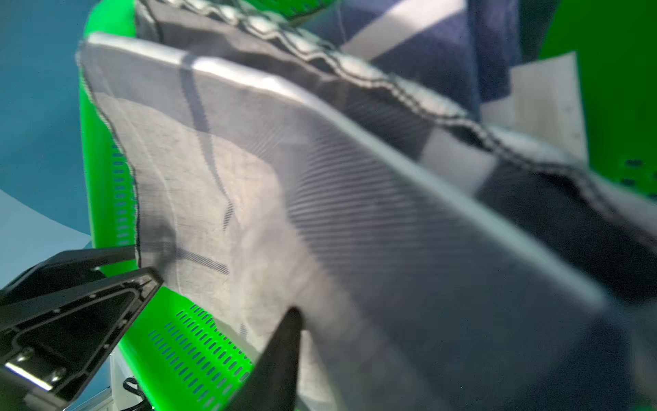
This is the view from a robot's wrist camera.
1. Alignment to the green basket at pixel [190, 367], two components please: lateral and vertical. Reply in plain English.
Move 124 mm left and 131 mm down.
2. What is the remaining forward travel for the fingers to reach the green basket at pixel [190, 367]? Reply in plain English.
The green basket at pixel [190, 367]: 58 mm.
